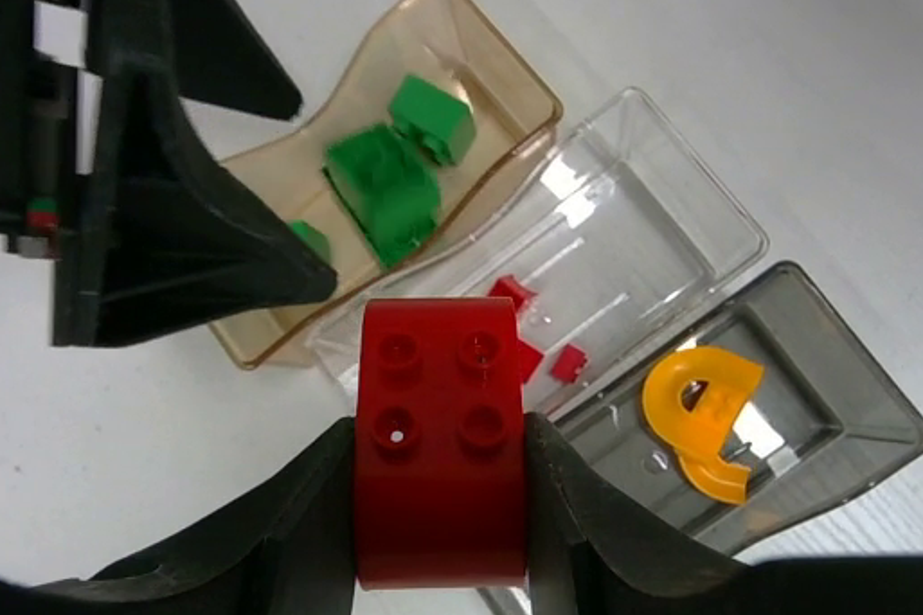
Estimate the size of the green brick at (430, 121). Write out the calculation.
True span ≈ 4.0 cm
Opposite edges: (392, 99), (470, 144)
Span in pixels = √((470 - 392)² + (144 - 99)²) = 90 px
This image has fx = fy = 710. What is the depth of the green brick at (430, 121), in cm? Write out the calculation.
Depth = focal length · true span / span in pixels = 710 · 4.0 / 90 = 31.6 cm
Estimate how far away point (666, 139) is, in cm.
32.3
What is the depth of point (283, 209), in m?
0.34
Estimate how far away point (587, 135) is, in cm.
32.9
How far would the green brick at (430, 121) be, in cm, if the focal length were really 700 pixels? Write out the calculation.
Depth = focal length · true span / span in pixels = 700 · 4.0 / 90 = 31.1 cm
